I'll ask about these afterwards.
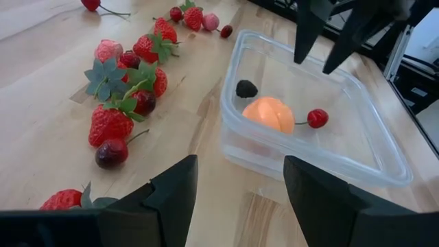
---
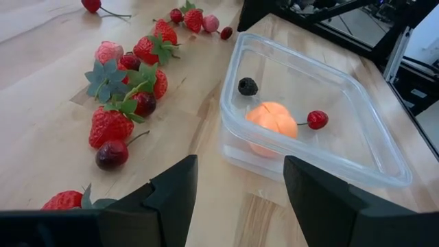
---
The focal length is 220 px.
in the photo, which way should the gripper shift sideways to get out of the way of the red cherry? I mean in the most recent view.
left
